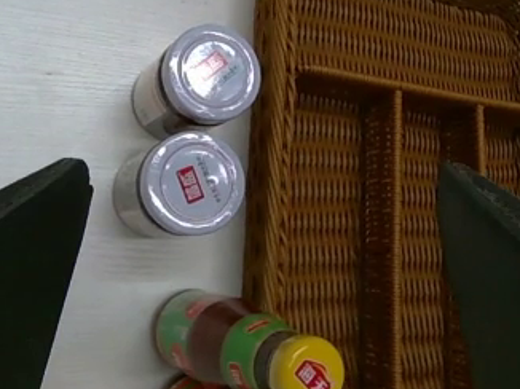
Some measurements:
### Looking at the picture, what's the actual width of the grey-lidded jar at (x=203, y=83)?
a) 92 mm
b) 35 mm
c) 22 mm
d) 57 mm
d

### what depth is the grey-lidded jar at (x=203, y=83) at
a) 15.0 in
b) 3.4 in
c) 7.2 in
a

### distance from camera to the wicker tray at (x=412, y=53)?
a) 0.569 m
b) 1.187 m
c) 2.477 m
a

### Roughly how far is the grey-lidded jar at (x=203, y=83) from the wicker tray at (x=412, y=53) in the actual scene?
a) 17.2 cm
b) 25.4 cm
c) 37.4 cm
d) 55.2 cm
b

